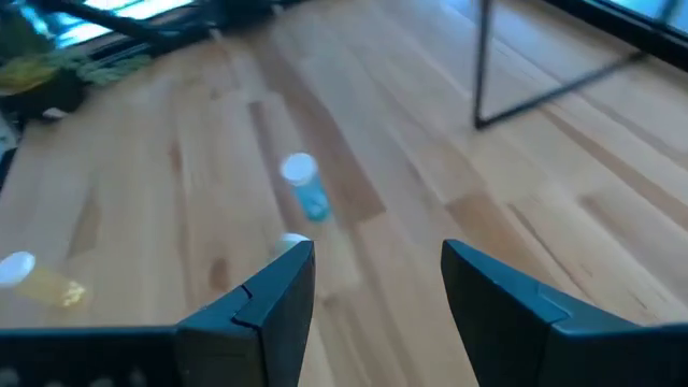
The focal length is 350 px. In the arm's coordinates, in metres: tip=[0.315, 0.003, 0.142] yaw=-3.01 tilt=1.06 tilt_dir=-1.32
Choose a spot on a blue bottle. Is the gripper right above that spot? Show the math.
Blue bottle: pixel (306, 188)
Going straight down, the gripper lands at: (417, 369)
Error right in the image: about -0.067 m
Error up in the image: about 0.119 m
Image right, in the arm's axes = (cos(yaw), sin(yaw)) = (cos(-3.01), sin(-3.01)) = (-0.991, -0.131)
Image up, in the arm's axes = (-sin(yaw), cos(yaw)) = (0.131, -0.991)
Move = error right * image right + error up * image up = -0.067 * (-0.991, -0.131) + 0.119 * (0.131, -0.991) = (0.082, -0.109) m
Target = tip + move = (0.315, 0.003) + (0.082, -0.109) = (0.397, -0.106) m
Length of the move = sqrt(0.082^2 + (-0.109)^2) = 0.136 m
Lined up (within 0.02 m)? 0.136 >= 0.02, so no
